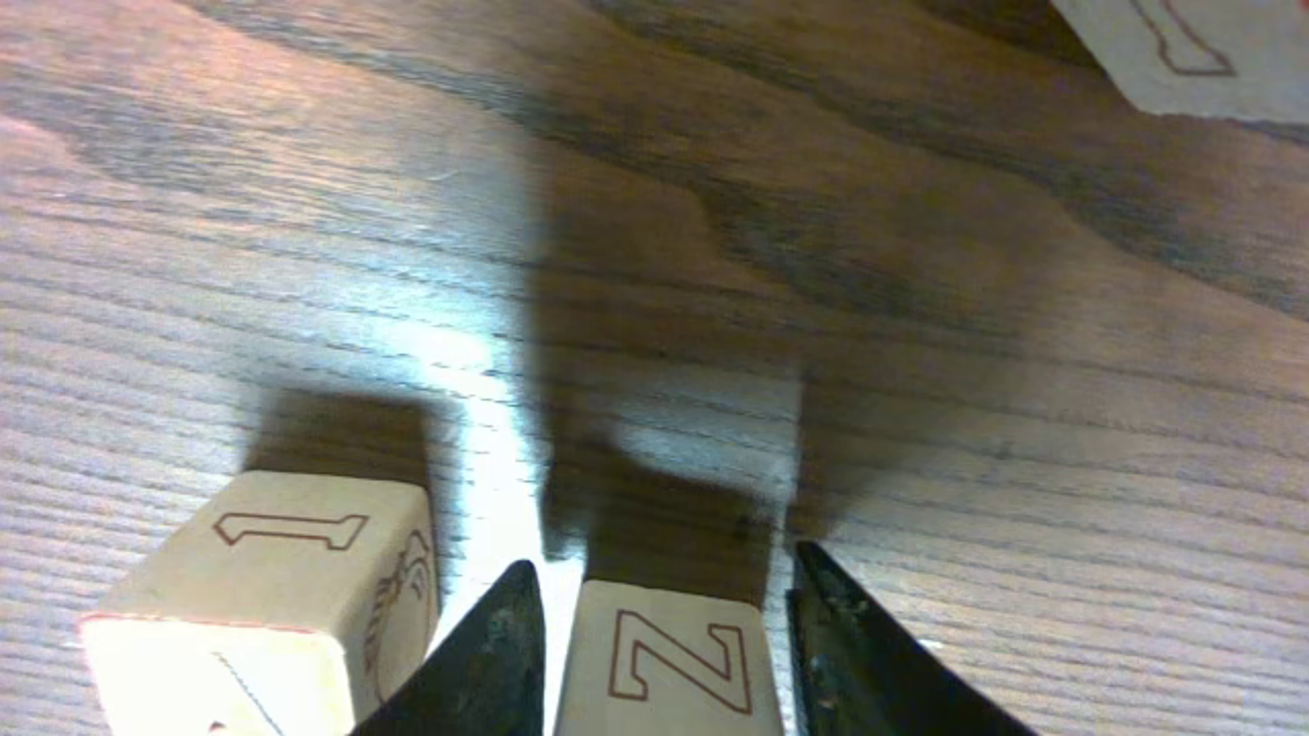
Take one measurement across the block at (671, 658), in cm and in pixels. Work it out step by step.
Real size: about 2.7 cm
Opposite edges: (569, 658), (770, 658)
Size in pixels = 770 - 569 = 201 px
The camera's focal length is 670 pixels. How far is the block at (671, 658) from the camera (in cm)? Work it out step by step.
Depth = focal length * real size / size in pixels = 670 * 2.7 / 201 = 9.0 cm
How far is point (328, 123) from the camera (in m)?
0.08
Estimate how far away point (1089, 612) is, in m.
0.10
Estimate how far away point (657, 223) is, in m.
0.08
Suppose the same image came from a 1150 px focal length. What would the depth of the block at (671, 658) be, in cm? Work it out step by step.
Depth = focal length * real size / size in pixels = 1150 * 2.7 / 201 = 15.4 cm
